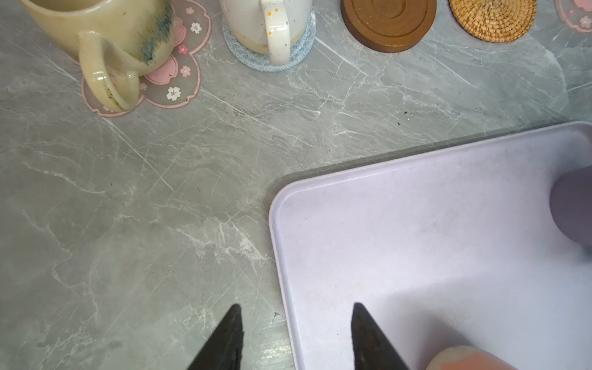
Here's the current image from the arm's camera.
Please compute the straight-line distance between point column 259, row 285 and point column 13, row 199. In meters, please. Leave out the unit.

0.25

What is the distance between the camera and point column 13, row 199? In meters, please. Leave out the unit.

0.23

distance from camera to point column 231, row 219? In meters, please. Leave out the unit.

0.24

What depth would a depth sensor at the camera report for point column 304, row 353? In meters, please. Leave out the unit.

0.23

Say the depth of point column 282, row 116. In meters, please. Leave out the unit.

0.26

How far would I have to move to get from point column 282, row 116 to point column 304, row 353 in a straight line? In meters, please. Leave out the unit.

0.22

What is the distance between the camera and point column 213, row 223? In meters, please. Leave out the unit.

0.24

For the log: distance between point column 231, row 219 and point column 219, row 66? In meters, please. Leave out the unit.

0.16

